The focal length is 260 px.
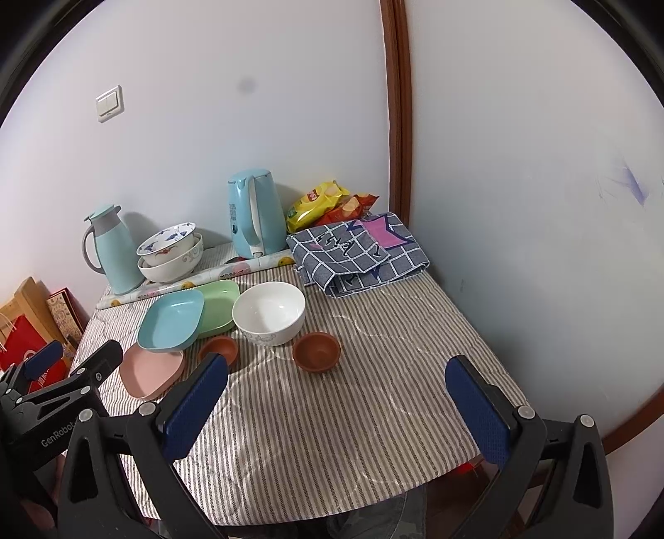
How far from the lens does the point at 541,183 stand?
297 millimetres

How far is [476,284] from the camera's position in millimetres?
547

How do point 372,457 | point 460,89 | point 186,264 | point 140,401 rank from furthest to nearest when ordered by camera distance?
point 186,264 > point 460,89 > point 140,401 > point 372,457

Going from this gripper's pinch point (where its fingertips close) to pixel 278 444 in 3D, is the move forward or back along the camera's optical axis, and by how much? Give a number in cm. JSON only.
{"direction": "forward", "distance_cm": 15.2}

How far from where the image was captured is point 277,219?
592 millimetres

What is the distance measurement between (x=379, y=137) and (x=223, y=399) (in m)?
0.755

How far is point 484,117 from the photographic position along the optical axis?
360 mm

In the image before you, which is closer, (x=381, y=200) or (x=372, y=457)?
(x=372, y=457)

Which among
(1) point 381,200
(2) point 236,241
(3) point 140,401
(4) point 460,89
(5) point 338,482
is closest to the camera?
(5) point 338,482

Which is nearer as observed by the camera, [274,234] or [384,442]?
[384,442]

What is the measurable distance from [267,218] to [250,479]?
0.519 metres

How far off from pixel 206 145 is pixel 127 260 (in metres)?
0.375

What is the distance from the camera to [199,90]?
0.445 m

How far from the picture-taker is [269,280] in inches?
21.81

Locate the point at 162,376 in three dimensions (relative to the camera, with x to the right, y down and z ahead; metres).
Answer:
(-0.305, 0.164, 0.347)

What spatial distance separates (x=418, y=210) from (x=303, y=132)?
0.404 meters

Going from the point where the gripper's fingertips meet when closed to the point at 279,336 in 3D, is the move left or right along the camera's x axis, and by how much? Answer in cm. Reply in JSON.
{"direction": "left", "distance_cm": 8.7}

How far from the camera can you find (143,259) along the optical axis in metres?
0.543

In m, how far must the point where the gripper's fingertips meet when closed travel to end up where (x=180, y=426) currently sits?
0.086

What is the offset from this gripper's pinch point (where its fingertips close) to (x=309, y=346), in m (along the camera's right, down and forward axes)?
(-0.045, 0.064, 0.257)

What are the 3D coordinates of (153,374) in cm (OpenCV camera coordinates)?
(-33.2, 16.6, 35.0)

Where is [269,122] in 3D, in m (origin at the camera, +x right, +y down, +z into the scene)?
(-0.178, -0.422, 0.561)

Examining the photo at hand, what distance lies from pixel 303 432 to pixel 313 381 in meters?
0.082

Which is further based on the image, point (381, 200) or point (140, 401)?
point (381, 200)

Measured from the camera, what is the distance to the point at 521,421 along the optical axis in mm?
58

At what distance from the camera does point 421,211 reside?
71.1 cm
